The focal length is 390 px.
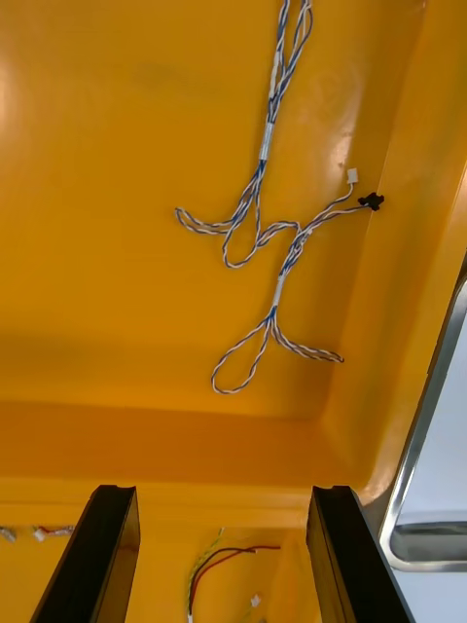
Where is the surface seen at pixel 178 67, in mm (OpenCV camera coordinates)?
(-25, -130, 204)

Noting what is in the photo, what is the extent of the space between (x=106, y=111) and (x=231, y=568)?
1.154 ft

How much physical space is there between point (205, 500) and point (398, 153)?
0.23 meters

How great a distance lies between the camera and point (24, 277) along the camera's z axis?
228mm

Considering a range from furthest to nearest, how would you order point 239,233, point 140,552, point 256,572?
point 256,572
point 140,552
point 239,233

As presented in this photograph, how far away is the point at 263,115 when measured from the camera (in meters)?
0.22

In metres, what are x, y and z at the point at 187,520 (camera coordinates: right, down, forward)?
(-0.022, 0.120, 0.219)

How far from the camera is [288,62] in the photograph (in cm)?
20.8

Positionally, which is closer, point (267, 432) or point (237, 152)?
point (237, 152)

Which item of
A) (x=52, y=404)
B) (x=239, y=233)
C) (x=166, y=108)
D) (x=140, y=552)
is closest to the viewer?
(x=166, y=108)

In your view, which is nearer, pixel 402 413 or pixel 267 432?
pixel 402 413

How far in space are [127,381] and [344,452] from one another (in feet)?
0.49

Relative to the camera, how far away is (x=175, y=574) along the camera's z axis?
1.037 ft

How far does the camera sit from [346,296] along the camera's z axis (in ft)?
0.84

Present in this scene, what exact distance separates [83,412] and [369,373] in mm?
186

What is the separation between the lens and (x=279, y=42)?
20.5 cm

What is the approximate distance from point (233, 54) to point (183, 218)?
91 mm

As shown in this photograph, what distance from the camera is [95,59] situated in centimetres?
19.8

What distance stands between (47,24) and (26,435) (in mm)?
224

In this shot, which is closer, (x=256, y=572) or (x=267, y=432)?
(x=267, y=432)

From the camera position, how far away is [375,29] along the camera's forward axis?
20.9 cm

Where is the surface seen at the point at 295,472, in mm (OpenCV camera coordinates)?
(43, 99, 234)

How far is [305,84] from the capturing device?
0.21 m
